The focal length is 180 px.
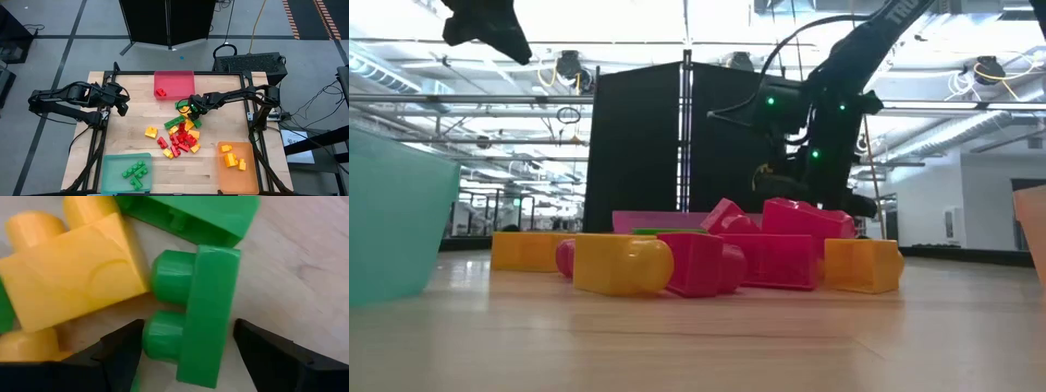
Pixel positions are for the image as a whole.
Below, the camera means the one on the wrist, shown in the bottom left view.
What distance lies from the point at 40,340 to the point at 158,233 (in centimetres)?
8.7

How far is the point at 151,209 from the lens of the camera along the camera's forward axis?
0.325 ft

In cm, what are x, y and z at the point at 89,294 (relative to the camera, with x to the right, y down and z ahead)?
(-3.9, 0.0, 8.0)

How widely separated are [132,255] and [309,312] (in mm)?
106

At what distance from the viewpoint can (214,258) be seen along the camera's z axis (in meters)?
0.079

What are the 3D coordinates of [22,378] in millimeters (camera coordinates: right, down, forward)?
(-31, 17, 35)

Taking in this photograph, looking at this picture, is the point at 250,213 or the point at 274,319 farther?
the point at 274,319

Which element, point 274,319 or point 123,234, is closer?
point 123,234

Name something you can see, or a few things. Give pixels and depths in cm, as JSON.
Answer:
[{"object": "small green block", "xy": [197, 316], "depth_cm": 8.3}]

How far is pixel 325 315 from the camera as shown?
103mm

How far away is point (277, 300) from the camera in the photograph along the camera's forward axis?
0.104 meters

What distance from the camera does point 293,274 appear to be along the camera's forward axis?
10.2cm

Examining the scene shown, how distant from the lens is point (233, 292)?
0.264 feet

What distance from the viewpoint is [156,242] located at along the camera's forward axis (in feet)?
0.342

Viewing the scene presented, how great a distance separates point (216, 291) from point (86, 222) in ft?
0.220

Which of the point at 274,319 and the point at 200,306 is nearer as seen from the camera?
the point at 200,306

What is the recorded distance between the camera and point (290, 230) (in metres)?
0.100

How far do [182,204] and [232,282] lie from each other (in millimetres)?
40
